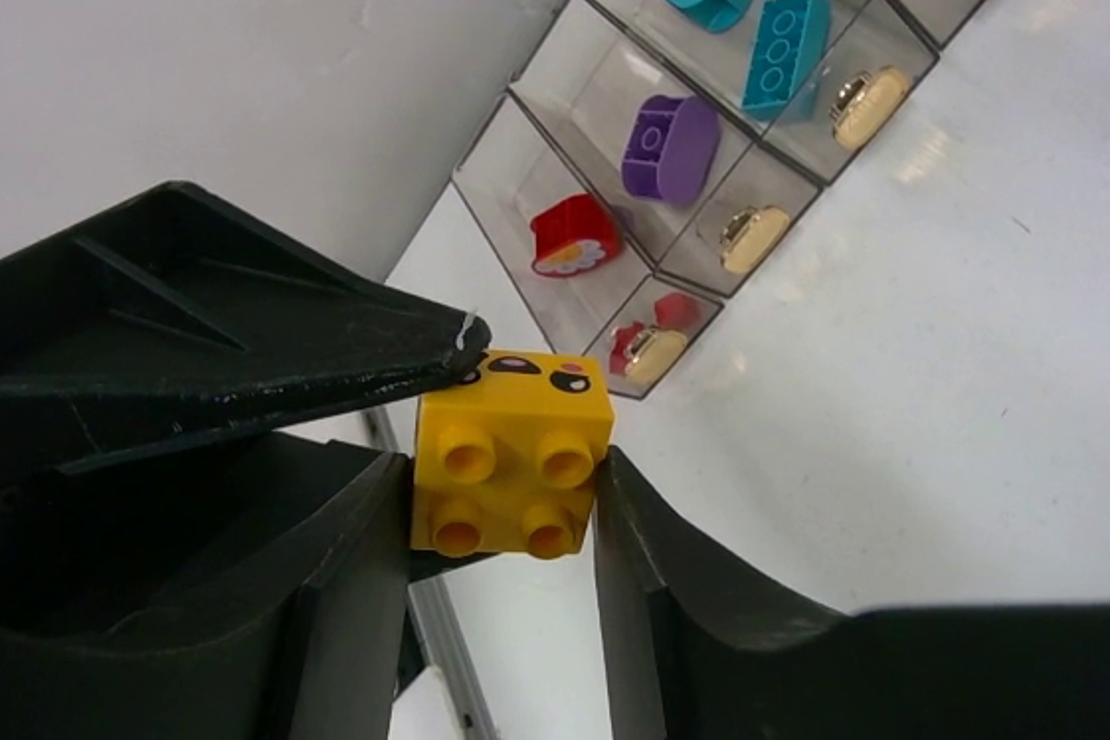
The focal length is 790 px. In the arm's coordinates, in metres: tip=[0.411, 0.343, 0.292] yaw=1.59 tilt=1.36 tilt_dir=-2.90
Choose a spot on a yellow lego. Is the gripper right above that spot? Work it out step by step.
Yellow lego: at (513, 438)
Going straight down, the gripper lands at: (504, 464)
Offset right in the image ≈ 0.016 m
Offset up in the image ≈ 0.000 m
Image right, in the arm's axes = (cos(yaw), sin(yaw)) = (cos(1.59), sin(1.59)) = (-0.019, 1.000)
Image up, in the arm's axes = (-sin(yaw), cos(yaw)) = (-1.000, -0.019)
Move = offset right * image right + offset up * image up = 0.016 * (-0.019, 1.000) + 0.000 * (-1.000, -0.019) = (0.000, 0.016) m
New position = tip + move = (0.411, 0.343) + (0.000, 0.016) = (0.411, 0.359) m
Length of the move = sqrt(0.000^2 + 0.016^2) = 0.016 m
Lined up (within 0.02 m)? 0.016 < 0.02, so yes
